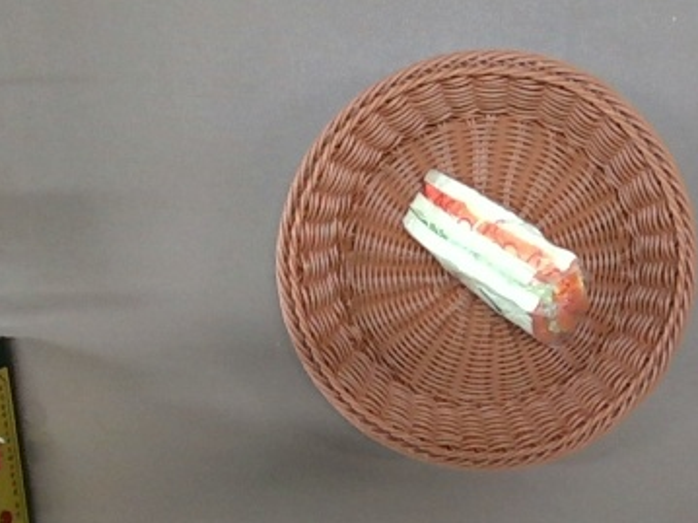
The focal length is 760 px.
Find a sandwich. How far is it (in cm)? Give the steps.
Pixel: (494, 253)
Edge pixels: (473, 290), (521, 217)
Size in pixels = √((521 − 473)² + (290 − 217)²) = 87 px
Real size ≈ 5.6 cm
Depth = focal length × real size / size in pixels = 760 × 5.6 / 87 = 48.9 cm
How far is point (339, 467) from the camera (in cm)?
62.3
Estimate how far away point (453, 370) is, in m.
0.584
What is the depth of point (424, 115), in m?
0.535
